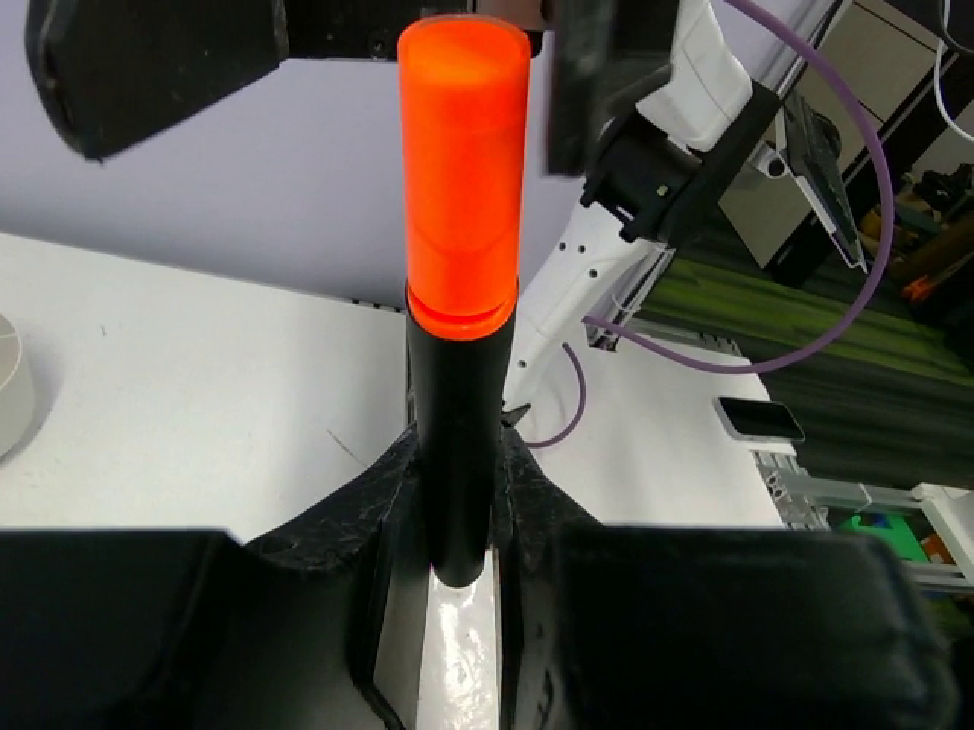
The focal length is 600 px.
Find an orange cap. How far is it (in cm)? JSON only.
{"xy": [461, 61], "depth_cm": 6.5}
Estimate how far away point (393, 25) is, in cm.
13.2
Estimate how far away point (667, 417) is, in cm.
86.3
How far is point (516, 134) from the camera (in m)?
0.070
